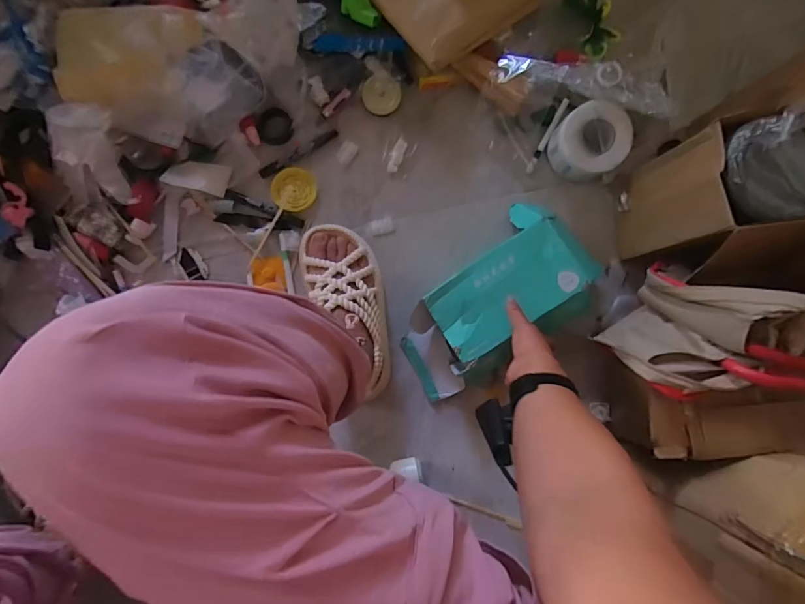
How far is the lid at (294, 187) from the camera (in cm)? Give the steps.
Edge pixels: (270, 189), (318, 189)
True span: about 7.1 cm
Span in the image = 318 - 270 = 48 px
Focal length: about 440 px
Distance from the camera = focal length * true span / span in the image = 440 * 7.1 / 48 = 65.1 cm
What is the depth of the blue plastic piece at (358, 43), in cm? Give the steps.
Edge pixels: (312, 42), (405, 46)
True span: about 13.2 cm
Span in the image = sqrt((405 - 312)^2 + (46 - 42)^2) = 93 px
Distance from the camera = focal length * true span / span in the image = 440 * 13.2 / 93 = 62.5 cm
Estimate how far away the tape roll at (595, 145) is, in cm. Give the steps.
Edge pixels: (548, 142), (633, 142)
True span: about 12.1 cm
Span in the image = 633 - 548 = 85 px
Distance from the camera = focal length * true span / span in the image = 440 * 12.1 / 85 = 62.6 cm
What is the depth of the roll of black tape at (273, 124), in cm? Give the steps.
Edge pixels: (275, 106), (275, 145)
True span: about 5.8 cm
Span in the image = 145 - 106 = 39 px
Distance from the camera = focal length * true span / span in the image = 440 * 5.8 / 39 = 65.4 cm
